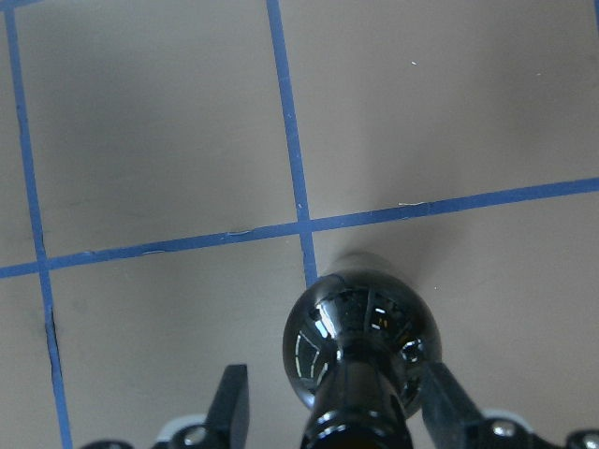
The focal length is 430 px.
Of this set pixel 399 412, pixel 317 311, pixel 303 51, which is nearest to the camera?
pixel 399 412

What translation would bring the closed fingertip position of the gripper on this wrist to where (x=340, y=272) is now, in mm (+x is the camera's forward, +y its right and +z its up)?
(49, 6, 35)

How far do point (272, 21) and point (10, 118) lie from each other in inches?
9.99

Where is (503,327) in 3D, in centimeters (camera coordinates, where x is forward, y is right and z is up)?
(33.1, 15.2, -8.1)

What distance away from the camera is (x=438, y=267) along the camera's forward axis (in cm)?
33.7

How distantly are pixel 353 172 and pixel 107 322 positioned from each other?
25.0 centimetres

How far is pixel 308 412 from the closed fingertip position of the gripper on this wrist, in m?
0.217

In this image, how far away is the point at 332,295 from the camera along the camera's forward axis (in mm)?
195

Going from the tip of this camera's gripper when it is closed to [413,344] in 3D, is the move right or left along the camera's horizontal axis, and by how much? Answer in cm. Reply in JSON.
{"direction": "right", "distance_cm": 3.5}

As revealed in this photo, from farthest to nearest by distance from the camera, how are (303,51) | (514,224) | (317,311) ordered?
(303,51) → (514,224) → (317,311)

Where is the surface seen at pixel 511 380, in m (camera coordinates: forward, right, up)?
(0.330, 0.158, -0.122)

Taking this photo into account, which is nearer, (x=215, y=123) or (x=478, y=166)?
(x=478, y=166)

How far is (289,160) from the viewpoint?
353 mm

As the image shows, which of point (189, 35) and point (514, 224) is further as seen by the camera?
point (189, 35)

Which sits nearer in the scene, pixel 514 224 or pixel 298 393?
pixel 298 393

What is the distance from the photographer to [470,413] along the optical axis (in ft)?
0.388

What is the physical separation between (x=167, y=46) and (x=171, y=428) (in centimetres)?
32.8

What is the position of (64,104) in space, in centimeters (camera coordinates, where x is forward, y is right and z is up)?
(38.3, -21.4, 10.4)

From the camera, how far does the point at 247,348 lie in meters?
0.361

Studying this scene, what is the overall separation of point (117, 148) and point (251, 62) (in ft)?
0.453

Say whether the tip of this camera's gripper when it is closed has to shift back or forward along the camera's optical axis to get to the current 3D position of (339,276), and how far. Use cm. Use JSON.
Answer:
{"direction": "forward", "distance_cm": 4.4}

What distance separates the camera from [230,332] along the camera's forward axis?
36.3cm

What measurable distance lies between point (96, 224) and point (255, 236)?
0.144 metres

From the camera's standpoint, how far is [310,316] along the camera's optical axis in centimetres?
19.4

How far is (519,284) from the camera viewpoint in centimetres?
32.8

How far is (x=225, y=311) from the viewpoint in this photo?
363 millimetres

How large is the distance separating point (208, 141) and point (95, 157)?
0.104 metres
